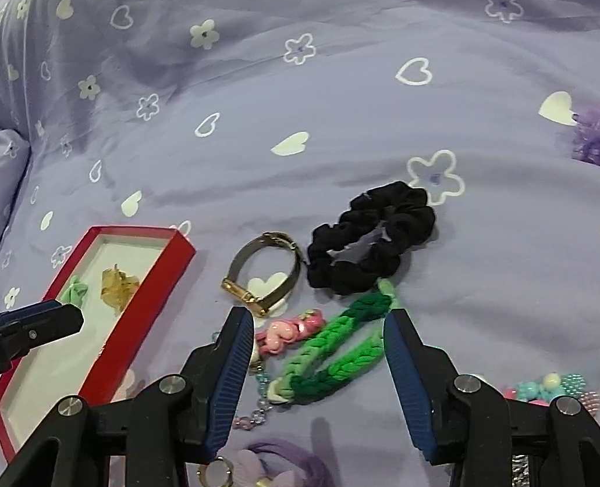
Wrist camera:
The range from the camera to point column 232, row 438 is 19 cm.
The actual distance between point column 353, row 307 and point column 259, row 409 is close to 8 cm.
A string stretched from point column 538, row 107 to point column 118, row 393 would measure 42 cm.
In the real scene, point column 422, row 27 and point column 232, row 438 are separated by 41 cm, point to point.
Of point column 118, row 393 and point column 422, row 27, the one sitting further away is point column 422, row 27.
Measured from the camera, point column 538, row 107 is 24 cm away.
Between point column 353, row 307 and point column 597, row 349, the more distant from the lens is point column 353, row 307.
